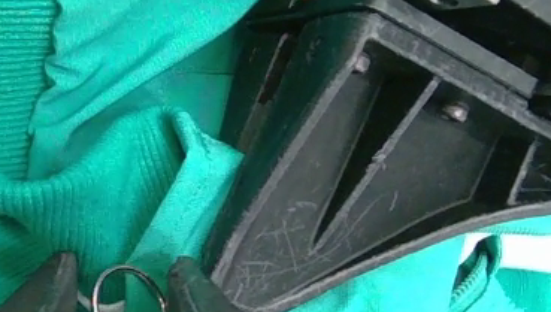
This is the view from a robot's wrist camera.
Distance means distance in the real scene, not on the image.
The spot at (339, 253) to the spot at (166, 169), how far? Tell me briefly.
About 0.047 m apart.
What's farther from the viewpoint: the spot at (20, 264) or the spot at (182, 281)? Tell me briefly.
Probably the spot at (20, 264).
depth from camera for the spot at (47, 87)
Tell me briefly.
About 0.140 m.
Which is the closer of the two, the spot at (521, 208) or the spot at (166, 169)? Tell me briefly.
The spot at (166, 169) is nearer.
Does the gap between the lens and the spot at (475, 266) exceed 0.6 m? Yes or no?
no
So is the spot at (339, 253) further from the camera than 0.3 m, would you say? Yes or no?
no
